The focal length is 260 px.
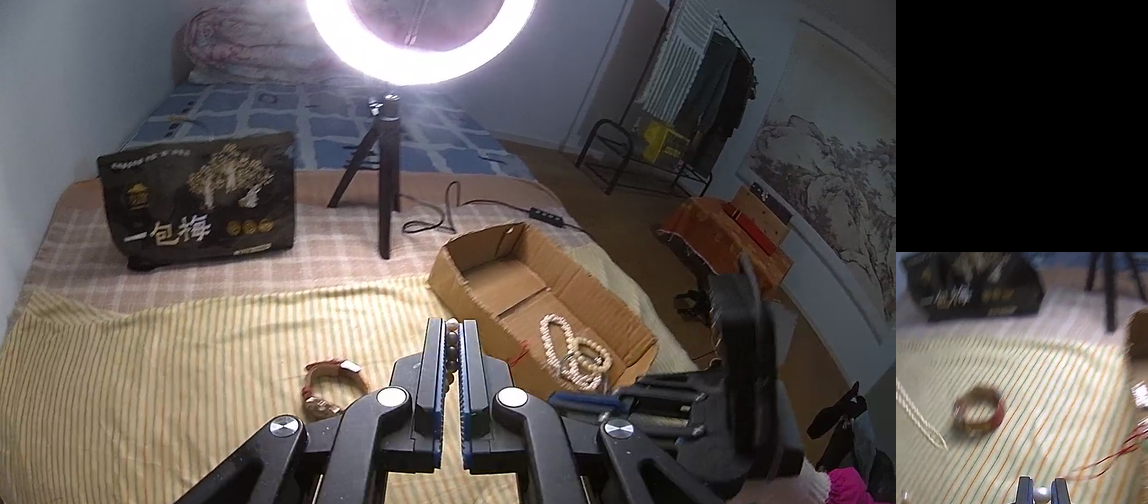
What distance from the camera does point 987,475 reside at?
0.24m

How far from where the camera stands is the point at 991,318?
1.451ft

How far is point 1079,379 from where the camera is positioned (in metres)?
0.29

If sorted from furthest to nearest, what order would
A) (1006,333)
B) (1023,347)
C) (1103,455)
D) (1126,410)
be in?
(1006,333) > (1023,347) > (1126,410) > (1103,455)

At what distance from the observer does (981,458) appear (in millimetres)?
251

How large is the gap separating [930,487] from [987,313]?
300 mm

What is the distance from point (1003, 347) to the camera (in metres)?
0.37

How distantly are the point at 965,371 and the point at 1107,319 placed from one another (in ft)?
0.71

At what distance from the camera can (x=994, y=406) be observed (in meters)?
0.29

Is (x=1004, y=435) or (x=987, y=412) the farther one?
(x=987, y=412)

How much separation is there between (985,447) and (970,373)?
0.12 metres

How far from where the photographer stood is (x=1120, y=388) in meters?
0.27

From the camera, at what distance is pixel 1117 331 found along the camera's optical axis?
352 mm

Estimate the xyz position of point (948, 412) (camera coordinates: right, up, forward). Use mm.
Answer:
(-90, -40, 309)

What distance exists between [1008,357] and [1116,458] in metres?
0.19

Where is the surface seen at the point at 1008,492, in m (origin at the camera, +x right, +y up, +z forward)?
(-0.013, -0.102, 0.218)

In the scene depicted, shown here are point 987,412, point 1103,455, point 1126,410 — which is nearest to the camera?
point 1103,455

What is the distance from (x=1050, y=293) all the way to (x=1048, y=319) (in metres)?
0.09

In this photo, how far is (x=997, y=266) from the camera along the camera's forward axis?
1.256 ft

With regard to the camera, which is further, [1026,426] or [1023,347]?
[1023,347]

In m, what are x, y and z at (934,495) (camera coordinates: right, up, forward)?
(-0.090, -0.115, 0.232)

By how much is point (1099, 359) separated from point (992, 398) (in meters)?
0.14

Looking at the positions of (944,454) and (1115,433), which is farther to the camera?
(944,454)
